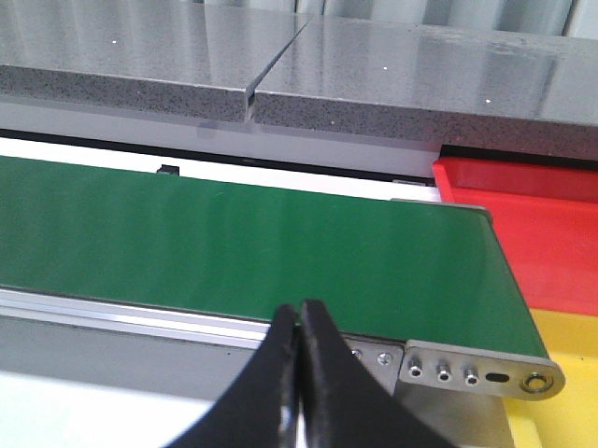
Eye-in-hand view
Would moving the gripper 0.08m in its pointing direction leave it still before the yellow plastic tray at pixel (560, 335)? True or false?
=> true
Estimate the camera's range to the red plastic tray at pixel (523, 233).
=> roughly 0.464m
Sideways adjustment for the yellow plastic tray at pixel (560, 335)?
=> 0.182m to the right
How far do the fingertips need to slide left or right to match up with the red plastic tray at pixel (523, 233)?
=> 0.223m to the right
